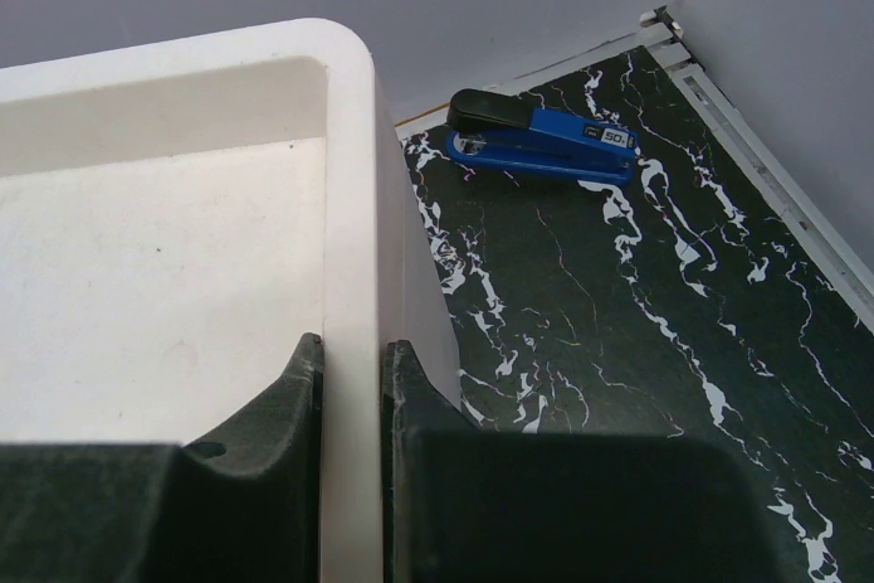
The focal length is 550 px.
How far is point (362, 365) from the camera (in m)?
0.126
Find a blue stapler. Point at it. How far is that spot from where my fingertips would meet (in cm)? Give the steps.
Where the fingertips would meet: at (360, 351), depth ~ 14.9 cm
Blue stapler: at (541, 140), depth ~ 43.1 cm
Ahead = object depth - fingertip depth = 43.1 - 14.9 = 28.2 cm
Right of the fingertips ~ 12.8 cm
Down from the fingertips ~ -13.3 cm
Distance = sqrt(ahead**2 + right**2 + down**2) = sqrt(28.2**2 + 12.8**2 + (-13.3)**2) = 33.7 cm
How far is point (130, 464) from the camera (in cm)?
3.5
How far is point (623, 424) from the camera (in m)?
0.366
